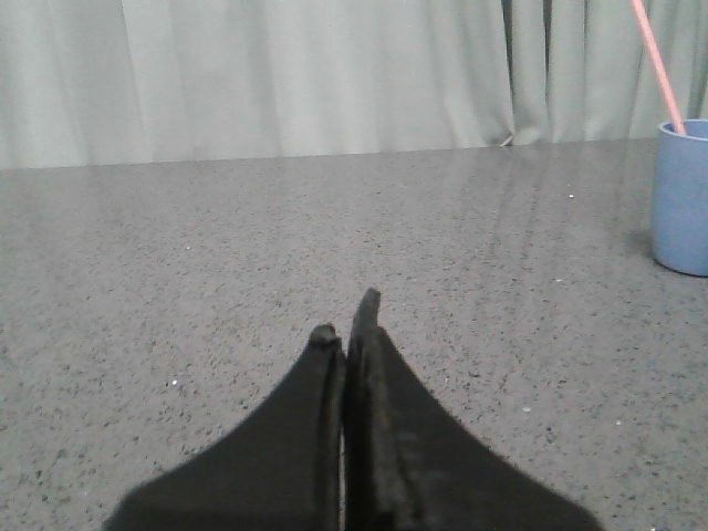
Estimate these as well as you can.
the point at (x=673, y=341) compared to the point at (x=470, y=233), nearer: point at (x=673, y=341)
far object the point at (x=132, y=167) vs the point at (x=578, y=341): point at (x=132, y=167)
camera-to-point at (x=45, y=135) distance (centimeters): 75.0
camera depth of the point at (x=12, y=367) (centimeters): 33.1
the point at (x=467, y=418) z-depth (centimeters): 27.7
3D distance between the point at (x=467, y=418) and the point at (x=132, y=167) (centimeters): 63.4
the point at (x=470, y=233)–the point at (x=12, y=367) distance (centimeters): 36.7
